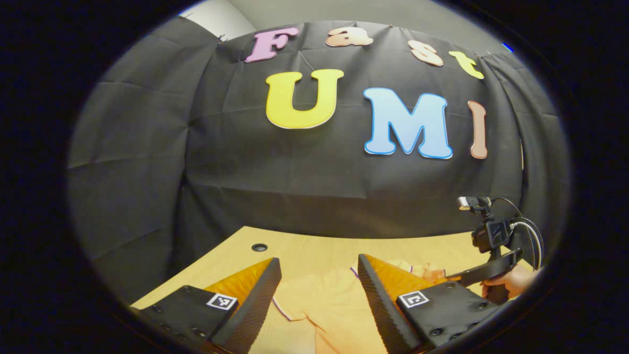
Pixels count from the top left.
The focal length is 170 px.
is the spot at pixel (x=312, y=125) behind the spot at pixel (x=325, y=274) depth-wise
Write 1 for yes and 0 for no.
1

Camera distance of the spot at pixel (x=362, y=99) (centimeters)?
61.0 cm

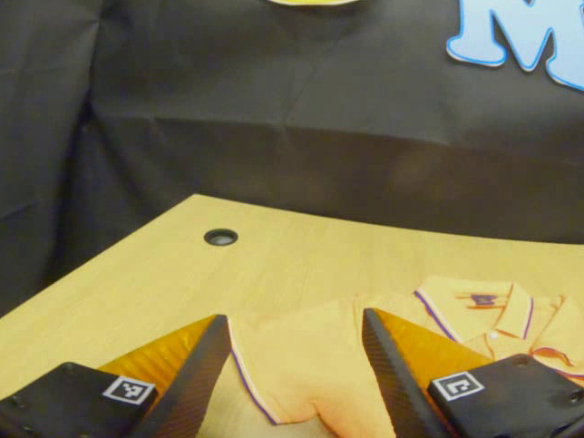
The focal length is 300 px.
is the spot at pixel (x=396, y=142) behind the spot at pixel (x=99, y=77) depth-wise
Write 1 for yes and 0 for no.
0

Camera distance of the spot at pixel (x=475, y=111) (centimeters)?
39.9 cm

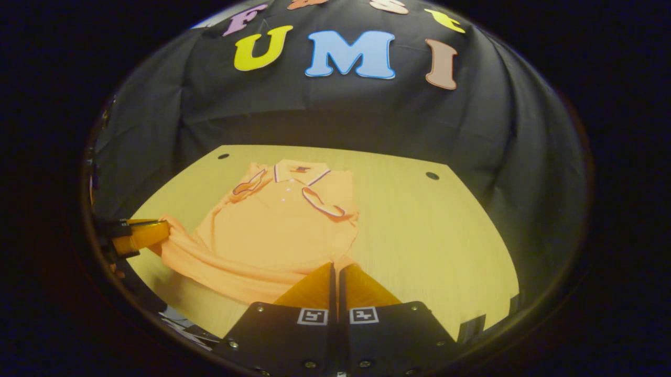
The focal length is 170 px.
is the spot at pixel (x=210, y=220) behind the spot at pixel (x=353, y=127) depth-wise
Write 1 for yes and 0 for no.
0

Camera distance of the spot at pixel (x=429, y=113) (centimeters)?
51.6 cm

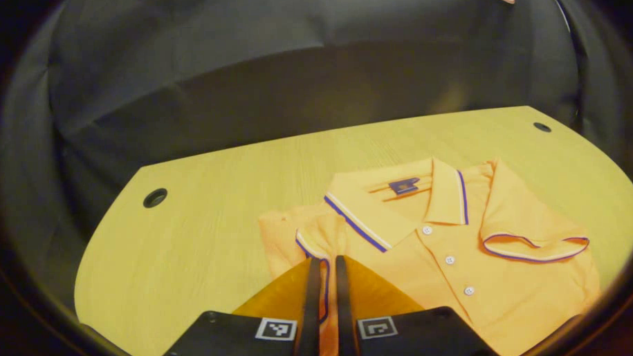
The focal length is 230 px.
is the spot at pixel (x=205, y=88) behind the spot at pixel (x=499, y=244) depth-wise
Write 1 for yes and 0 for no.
1

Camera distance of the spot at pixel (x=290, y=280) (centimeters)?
11.4 cm

